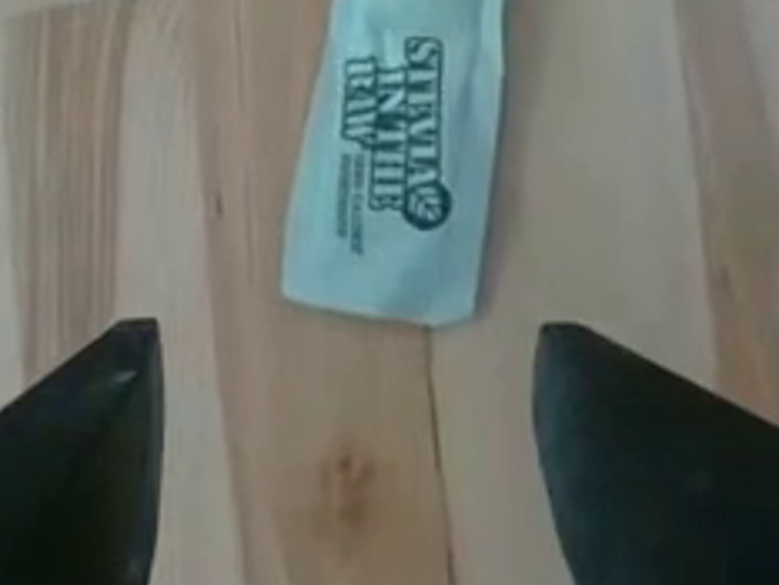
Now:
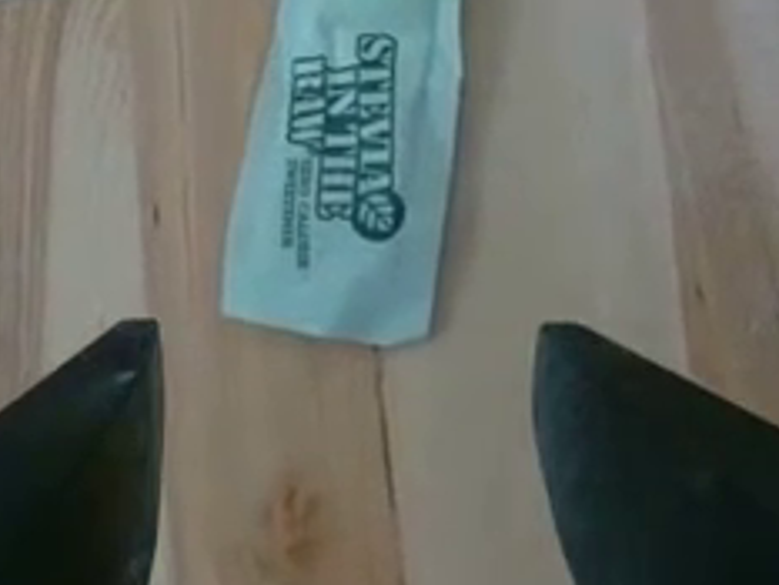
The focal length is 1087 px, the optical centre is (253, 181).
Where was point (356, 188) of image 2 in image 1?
[405, 181]
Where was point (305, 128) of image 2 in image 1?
[358, 125]
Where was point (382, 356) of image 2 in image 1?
[431, 335]
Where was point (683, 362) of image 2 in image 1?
[707, 346]
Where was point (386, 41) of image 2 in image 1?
[432, 44]
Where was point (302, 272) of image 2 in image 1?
[356, 258]
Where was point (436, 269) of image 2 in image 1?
[480, 255]
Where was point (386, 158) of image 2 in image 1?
[433, 153]
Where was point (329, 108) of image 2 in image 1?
[380, 106]
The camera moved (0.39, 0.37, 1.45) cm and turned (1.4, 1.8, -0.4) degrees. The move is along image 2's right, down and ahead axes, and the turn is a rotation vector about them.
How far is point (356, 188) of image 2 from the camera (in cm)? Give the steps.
Match in image 1: (405, 181)
Lens distortion: small
With the camera's turn undone = (405, 181) rotated by (-1.4, -1.8, 0.4) degrees = (370, 208)
Parallax in y = 208 - 188 = 20 px
Pixels from centre = 208 - 181 = 27 px
Depth = (focal length · move down - pixels from centre · move ahead) / parallax = (1087 · 0.37 - 27 · 1.45) / 20 = (402.19 - 39.15) / 20 = 363.04 / 20 = 18.2 cm
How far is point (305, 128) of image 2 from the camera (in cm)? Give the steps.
Match in image 1: (358, 125)
Lens distortion: small
With the camera's turn undone = (358, 125) rotated by (-1.4, -1.8, 0.4) degrees = (324, 152)
Parallax in y = 152 - 128 = 24 px
Pixels from centre = 152 - 181 = -29 px
Depth = (focal length · move down - pixels from centre · move ahead) / parallax = (1087 · 0.37 - (-29) · 1.45) / 24 = (402.19 - (-42.05)) / 24 = 444.24 / 24 = 18.5 cm
